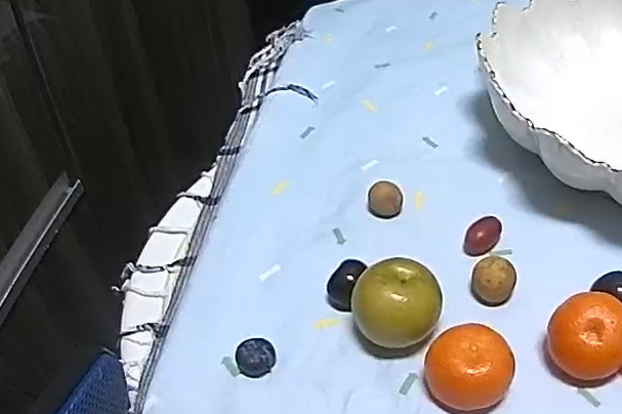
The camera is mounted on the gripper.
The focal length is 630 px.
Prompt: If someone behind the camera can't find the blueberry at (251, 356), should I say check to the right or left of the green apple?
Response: left

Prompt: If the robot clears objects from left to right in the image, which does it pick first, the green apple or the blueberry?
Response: the blueberry

